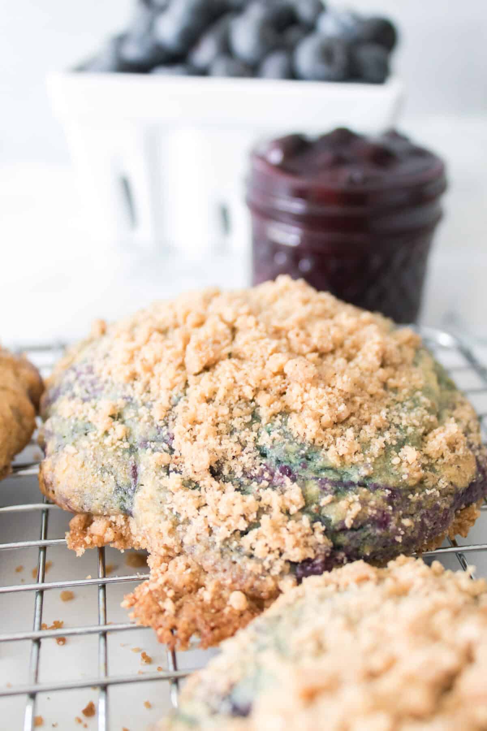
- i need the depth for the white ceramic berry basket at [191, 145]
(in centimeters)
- That's 39.9 cm.
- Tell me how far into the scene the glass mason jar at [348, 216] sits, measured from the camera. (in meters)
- 0.333 m, roughly.
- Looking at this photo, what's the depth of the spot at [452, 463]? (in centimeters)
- About 25.9 cm from the camera.
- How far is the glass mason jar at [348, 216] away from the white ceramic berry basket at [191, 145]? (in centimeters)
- Estimated: 9.2 cm.
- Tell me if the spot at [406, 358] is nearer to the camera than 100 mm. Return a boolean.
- false
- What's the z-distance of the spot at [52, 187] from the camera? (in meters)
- 0.508 m from the camera.
